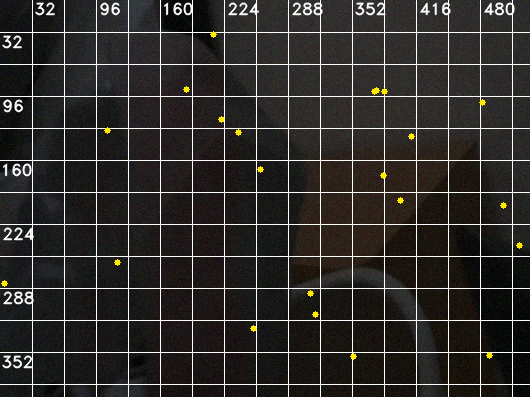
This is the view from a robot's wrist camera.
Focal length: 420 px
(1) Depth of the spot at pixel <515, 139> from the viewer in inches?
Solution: 20.6in.
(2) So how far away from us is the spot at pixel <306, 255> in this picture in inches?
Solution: I'd say 14.5in.
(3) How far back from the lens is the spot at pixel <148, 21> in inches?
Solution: 29.2in, roughly.
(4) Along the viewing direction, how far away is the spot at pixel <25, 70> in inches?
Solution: The spot at pixel <25, 70> sits about 27.5in away.
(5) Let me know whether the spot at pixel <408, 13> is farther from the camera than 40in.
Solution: No.
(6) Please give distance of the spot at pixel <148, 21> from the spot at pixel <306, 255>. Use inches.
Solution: Roughly 20.0in in a straight line.
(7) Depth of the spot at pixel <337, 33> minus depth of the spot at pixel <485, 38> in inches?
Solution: Around 5.6in deeper.
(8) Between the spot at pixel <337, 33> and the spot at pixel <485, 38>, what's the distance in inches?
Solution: Straight line: 8.9in.
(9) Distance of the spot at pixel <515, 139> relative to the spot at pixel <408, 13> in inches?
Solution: I'd say 7.8in.
